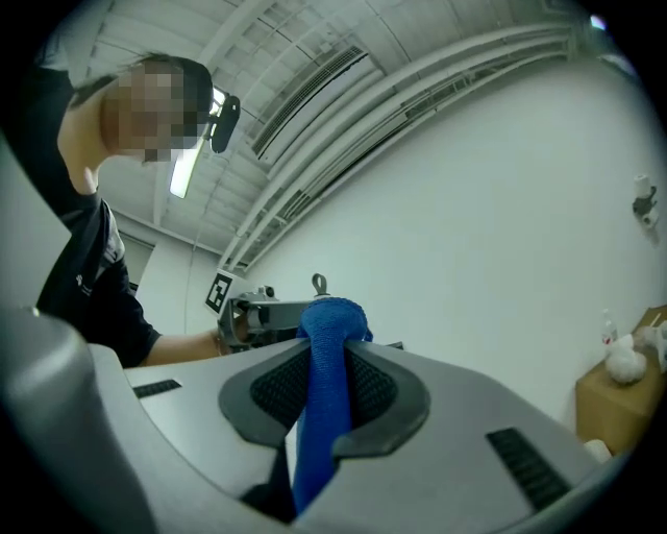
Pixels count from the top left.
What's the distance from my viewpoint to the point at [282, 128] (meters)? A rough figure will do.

I'd estimate 1.06 m.

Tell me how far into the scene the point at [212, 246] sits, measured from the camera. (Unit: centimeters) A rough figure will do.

Estimated at 226 cm.

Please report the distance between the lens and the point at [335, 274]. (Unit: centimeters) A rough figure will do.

It's about 120 cm away.

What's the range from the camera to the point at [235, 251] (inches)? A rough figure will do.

Around 94 in.

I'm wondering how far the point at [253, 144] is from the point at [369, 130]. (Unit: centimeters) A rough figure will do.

Close to 107 cm.

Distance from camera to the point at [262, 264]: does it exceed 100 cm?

Yes

